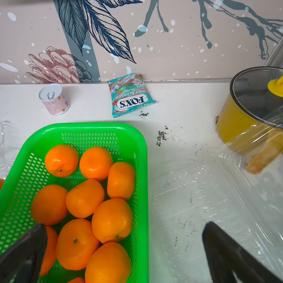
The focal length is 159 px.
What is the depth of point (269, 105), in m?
0.30
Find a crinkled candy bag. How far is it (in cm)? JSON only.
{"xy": [130, 98], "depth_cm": 49.1}
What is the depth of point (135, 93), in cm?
49.6
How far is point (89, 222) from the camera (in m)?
0.30
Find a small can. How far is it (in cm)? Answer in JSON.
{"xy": [54, 99], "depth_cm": 47.8}
